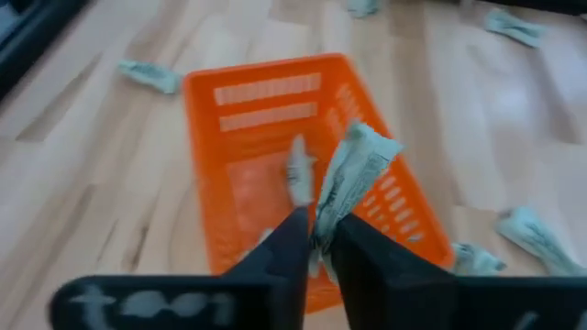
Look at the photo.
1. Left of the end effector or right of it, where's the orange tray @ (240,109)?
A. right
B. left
B
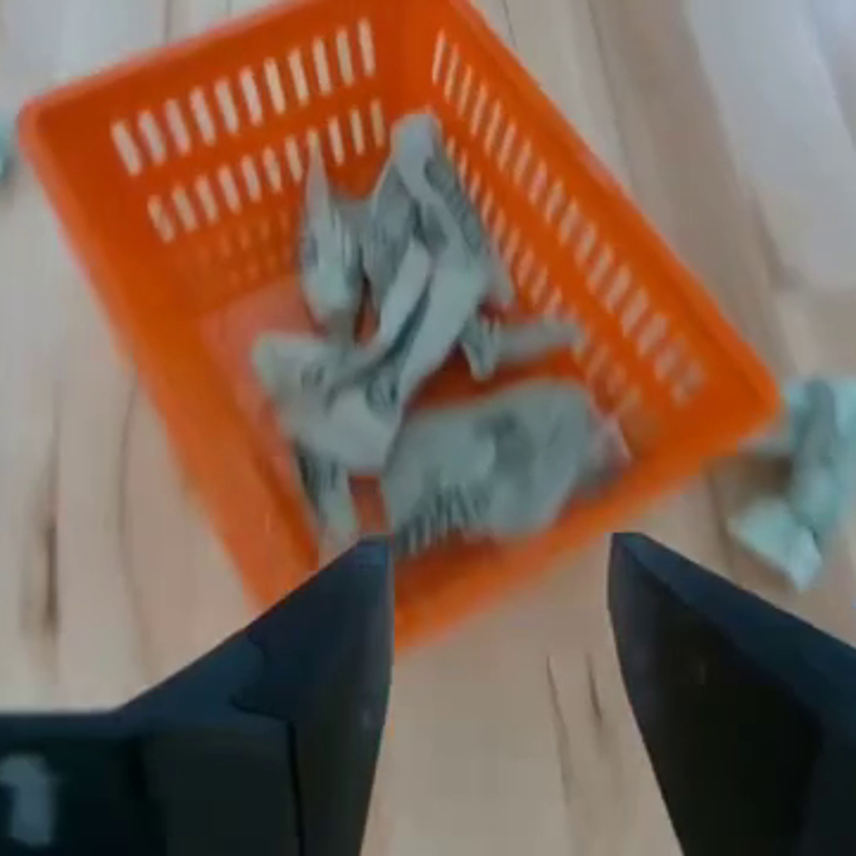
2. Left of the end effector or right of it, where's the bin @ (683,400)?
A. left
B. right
B
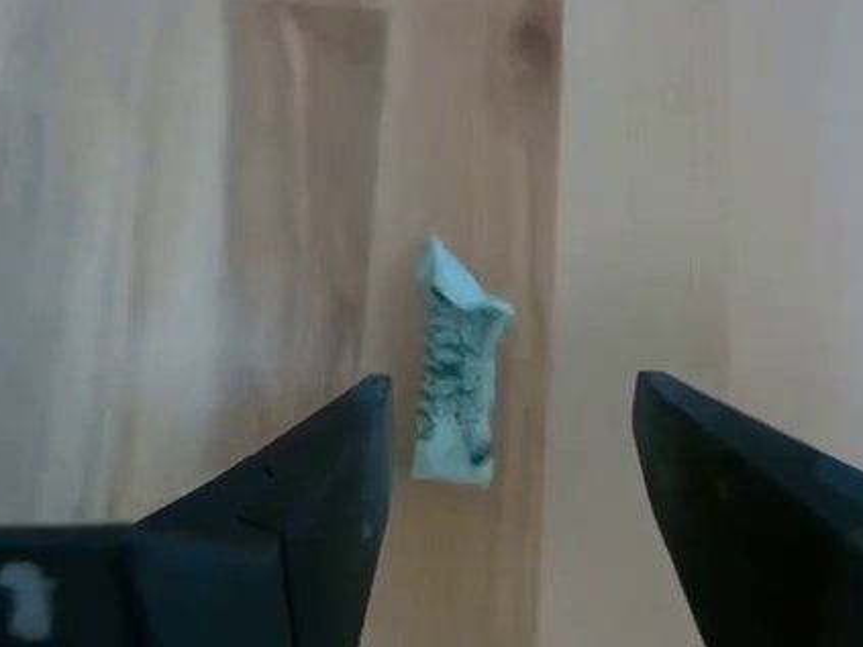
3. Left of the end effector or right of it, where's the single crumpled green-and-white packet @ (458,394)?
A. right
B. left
B
